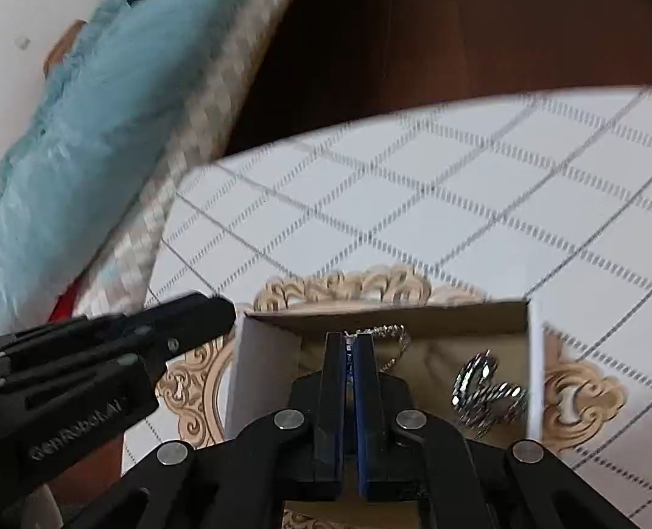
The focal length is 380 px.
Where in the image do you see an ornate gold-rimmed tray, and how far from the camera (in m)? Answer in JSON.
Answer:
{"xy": [582, 396], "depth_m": 0.179}

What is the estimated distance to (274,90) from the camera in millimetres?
1220

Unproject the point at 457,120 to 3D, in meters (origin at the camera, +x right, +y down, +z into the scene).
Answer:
(0.111, -0.122, 0.289)

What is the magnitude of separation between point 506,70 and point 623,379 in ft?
2.94

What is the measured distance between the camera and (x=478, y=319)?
190 mm

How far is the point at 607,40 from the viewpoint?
0.66 metres

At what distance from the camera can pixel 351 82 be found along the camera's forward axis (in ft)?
3.43

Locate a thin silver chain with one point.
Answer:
(386, 329)

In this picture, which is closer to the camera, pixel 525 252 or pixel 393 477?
pixel 393 477

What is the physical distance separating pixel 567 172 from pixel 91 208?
52.6 cm

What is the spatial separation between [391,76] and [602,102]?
2.807 ft

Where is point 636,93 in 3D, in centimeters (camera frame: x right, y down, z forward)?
(25.6, -14.0, 20.7)

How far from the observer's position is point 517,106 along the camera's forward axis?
0.26 metres

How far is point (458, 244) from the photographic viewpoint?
0.835 ft

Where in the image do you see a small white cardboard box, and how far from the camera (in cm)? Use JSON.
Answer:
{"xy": [262, 365], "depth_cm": 24.6}

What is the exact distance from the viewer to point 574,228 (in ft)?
0.70

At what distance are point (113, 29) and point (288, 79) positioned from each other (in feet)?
2.31

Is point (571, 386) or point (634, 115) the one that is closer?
point (571, 386)

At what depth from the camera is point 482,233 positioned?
0.25m

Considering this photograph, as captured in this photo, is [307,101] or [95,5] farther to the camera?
[95,5]
